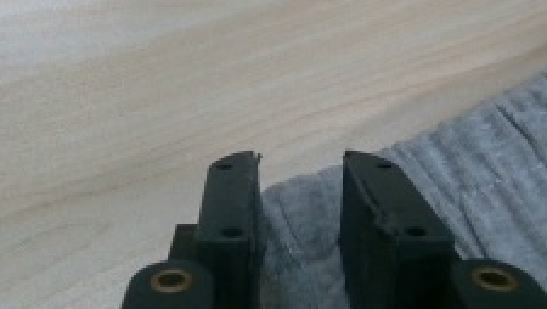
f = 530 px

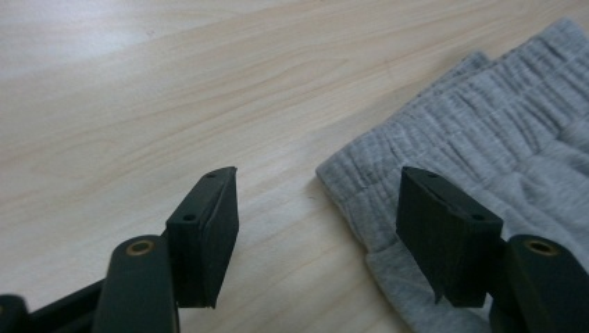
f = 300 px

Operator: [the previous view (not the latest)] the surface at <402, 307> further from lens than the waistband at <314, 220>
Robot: no
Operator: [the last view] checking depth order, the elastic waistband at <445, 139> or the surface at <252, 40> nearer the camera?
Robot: the elastic waistband at <445, 139>
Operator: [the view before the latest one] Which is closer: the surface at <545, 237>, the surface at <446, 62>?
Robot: the surface at <545, 237>
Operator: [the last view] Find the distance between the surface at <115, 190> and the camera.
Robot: about 12.8 cm
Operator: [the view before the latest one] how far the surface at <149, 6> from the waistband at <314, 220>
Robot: about 8.7 cm
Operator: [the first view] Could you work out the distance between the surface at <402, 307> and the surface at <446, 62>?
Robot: about 10.9 cm
